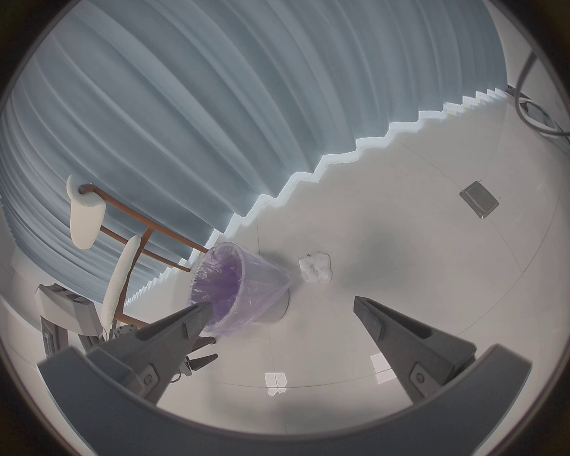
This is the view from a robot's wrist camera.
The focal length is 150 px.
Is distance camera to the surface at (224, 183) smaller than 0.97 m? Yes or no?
Yes
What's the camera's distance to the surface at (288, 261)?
Around 0.562 m
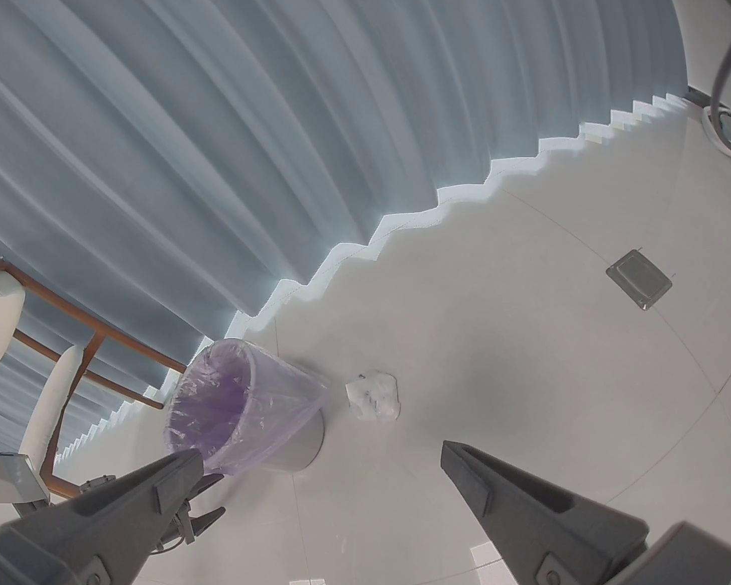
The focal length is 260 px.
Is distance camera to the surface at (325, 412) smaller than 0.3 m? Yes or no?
No
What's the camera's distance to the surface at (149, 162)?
Around 0.464 m
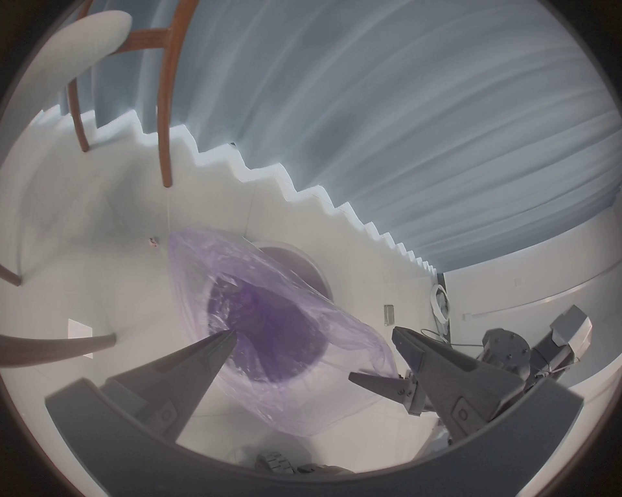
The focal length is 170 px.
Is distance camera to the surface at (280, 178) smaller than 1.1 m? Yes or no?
Yes
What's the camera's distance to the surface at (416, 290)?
Around 1.167 m
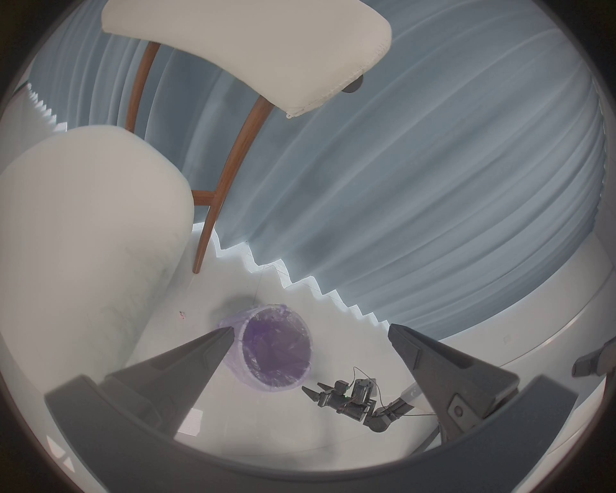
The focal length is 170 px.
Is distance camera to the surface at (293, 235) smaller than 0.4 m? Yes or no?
No
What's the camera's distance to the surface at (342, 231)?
Around 0.678 m
